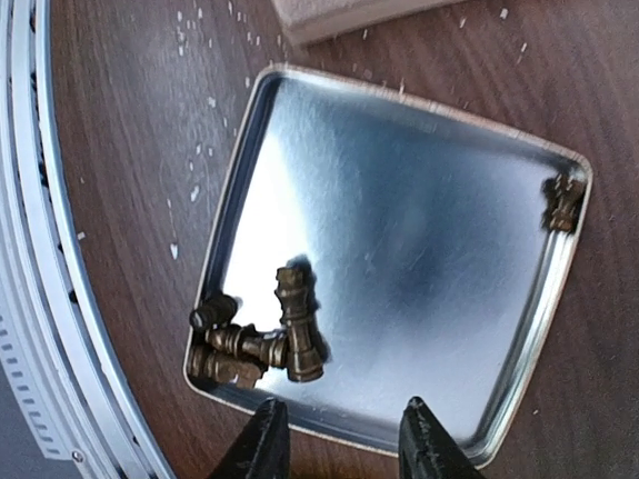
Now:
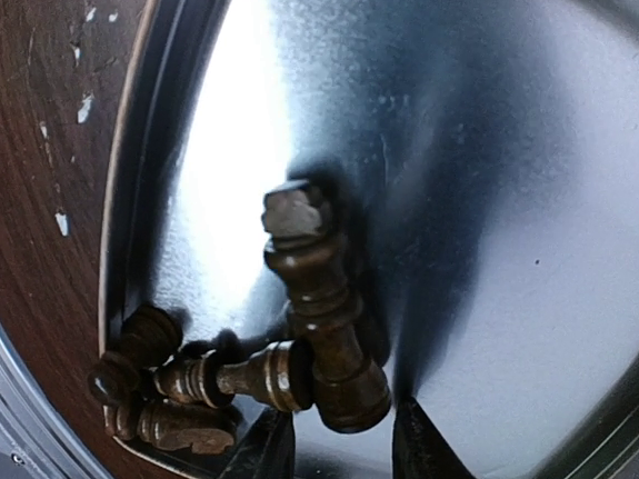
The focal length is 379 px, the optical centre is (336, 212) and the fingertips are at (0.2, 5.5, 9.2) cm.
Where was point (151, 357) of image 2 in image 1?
[222, 314]
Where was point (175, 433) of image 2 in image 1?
[227, 367]
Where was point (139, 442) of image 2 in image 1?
[203, 378]
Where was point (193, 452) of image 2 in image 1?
[237, 386]
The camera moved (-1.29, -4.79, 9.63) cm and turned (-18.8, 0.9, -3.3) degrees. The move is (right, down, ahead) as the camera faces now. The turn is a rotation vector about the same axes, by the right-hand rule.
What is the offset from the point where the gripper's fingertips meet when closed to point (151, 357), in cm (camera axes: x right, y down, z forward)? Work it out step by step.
In image 1: (222, 314)
Lens distortion: noticeable, but triangulation still works here
Corrected for the turn = (222, 314) rotated by (18.8, -0.9, 3.3) degrees = (217, 181)
Disparity in y = 181 - 357 = -176 px
Pixels from centre = 181 - 212 = -31 px
Depth = (focal length * move down - pixels from centre * move ahead) / disparity = (379 * (-4.79) - (-31) * 9.63) / (-176) = (-1815.41 - (-298.53)) / (-176) = -1516.88 / (-176) = 8.6 cm
Right of the camera ≈ -4.9 cm
Down from the camera ≈ 3.8 cm
Offset = (right, down, depth) - fingertips = (-4.9, 3.8, 8.6) - (0.2, 5.5, 9.2) = (-5.1, -1.7, -0.6) cm
Would closing now pinch that exact spot? no
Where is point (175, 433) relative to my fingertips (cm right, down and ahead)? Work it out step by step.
In image 1: (227, 367)
Lens distortion: too large to triangulate
Depth by eye ≈ 8.6 cm
Right of the camera ≈ -4.5 cm
Down from the camera ≈ 6.2 cm
Offset = (right, down, depth) - fingertips = (-4.5, 6.2, 8.6) - (0.2, 5.5, 9.2) = (-4.7, 0.7, -0.6) cm
Would closing now pinch that exact spot? maybe
